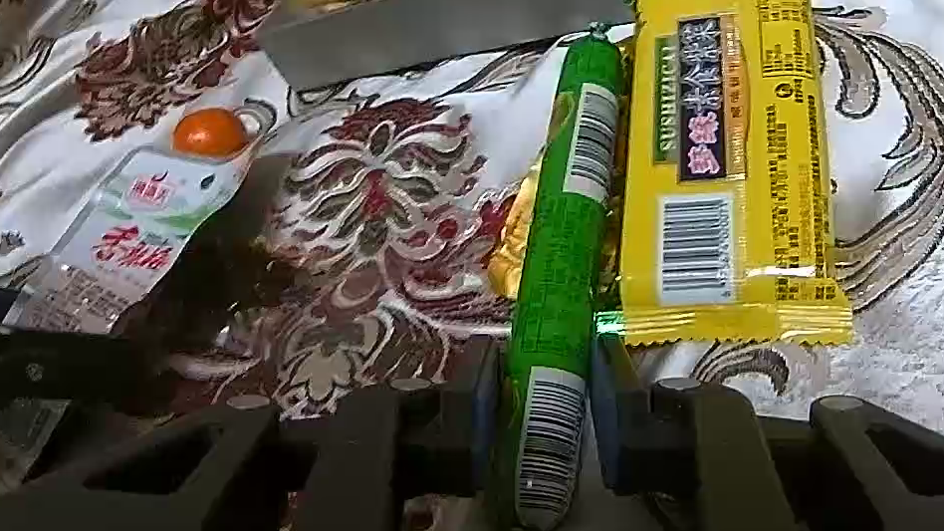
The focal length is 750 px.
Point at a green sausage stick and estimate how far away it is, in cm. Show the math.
Position in the image: (560, 244)
Endpoints: (519, 285), (596, 294)
Apparent size = √((596 - 519)² + (294 - 285)²) = 78 px
Physical size ≈ 1.7 cm
Depth = focal length × physical size / apparent size = 750 × 1.7 / 78 = 16.3 cm
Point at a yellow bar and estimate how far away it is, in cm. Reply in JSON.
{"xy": [729, 174], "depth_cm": 17.3}
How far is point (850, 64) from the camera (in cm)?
19.8
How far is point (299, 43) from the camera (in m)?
0.32
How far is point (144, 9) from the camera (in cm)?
42.2
